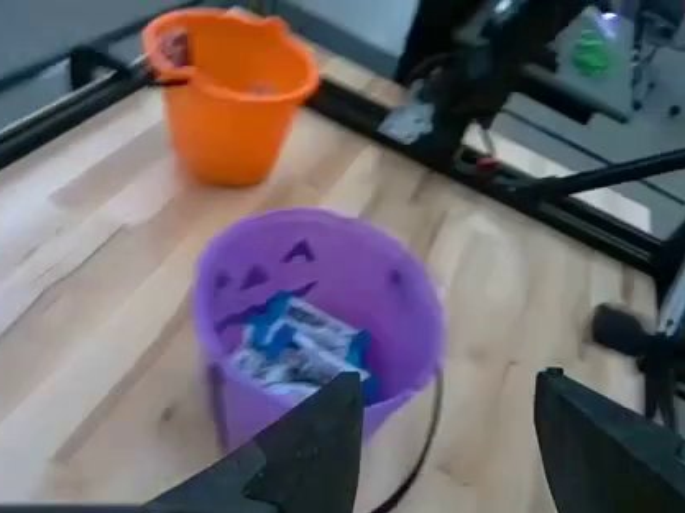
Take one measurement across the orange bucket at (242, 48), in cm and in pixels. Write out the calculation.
Actual span ≈ 15.9 cm
Edges: (167, 111), (316, 67)
Span in the image = √((316 - 167)² + (111 - 67)²) = 155 px
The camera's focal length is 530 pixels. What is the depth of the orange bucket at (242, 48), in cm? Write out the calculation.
Distance = focal length · actual span / span in the image = 530 · 15.9 / 155 = 54.4 cm
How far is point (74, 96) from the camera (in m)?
0.58
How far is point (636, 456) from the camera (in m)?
0.07
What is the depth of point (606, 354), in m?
0.63
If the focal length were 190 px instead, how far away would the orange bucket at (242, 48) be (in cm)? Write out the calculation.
Distance = focal length · actual span / span in the image = 190 · 15.9 / 155 = 19.5 cm
